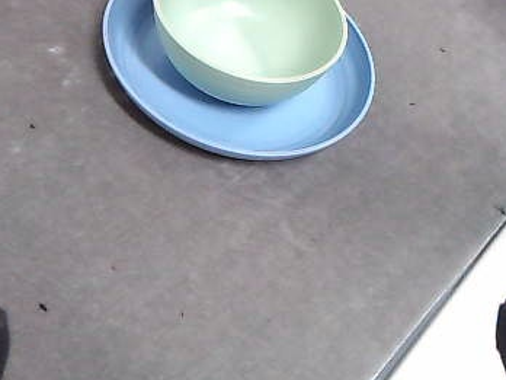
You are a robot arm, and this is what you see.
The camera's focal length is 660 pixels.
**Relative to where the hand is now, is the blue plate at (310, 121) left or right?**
Right, as far as I can tell.

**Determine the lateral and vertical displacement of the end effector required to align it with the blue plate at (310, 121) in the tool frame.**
The gripper should go 39 millimeters to the right and 68 millimeters down.

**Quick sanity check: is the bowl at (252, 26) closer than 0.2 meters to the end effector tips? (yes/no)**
No

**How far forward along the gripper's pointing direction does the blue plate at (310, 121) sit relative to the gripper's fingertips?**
Looks like 352 millimeters.

